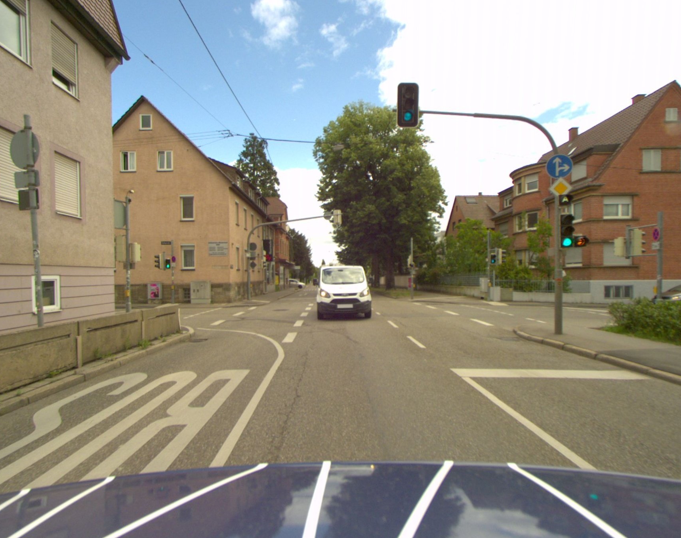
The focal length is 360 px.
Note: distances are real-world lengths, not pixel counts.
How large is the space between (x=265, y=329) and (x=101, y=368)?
229 inches

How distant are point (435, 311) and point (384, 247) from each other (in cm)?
1739

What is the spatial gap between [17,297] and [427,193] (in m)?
26.9

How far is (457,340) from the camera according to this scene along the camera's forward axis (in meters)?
9.29

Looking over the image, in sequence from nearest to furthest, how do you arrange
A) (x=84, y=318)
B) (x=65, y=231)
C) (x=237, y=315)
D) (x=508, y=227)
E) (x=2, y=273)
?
(x=2, y=273)
(x=65, y=231)
(x=84, y=318)
(x=237, y=315)
(x=508, y=227)

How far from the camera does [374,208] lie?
97.7ft

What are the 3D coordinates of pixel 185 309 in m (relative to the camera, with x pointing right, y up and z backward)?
(-8.74, -2.26, -19.80)

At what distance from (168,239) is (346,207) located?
16.6 metres

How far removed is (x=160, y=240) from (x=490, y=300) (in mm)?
20422

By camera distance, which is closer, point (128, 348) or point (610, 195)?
point (128, 348)

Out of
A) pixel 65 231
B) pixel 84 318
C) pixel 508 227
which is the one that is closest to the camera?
pixel 65 231

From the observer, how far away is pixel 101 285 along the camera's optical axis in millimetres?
9358

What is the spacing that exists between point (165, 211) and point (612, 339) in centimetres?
2210

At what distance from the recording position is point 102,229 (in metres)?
9.48

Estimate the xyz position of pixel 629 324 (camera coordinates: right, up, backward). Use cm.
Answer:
(714, -139, -917)

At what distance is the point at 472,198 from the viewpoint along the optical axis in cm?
5335

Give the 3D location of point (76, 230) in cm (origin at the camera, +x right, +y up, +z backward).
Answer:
(-636, 91, -847)

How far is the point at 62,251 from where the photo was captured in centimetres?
797

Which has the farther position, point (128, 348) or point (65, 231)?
point (65, 231)

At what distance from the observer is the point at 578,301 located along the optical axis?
22.4 m

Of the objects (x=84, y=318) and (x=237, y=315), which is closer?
(x=84, y=318)

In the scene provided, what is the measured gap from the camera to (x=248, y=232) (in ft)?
87.6

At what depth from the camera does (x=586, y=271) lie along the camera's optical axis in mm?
23122
